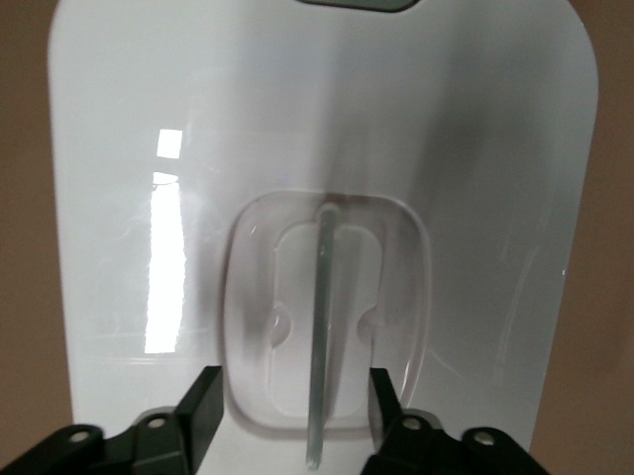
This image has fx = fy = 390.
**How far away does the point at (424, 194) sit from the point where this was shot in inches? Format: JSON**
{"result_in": 7.7}

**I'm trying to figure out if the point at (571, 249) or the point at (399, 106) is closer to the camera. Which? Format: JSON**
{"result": "point at (399, 106)"}

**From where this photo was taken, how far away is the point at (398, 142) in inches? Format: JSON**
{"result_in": 7.3}

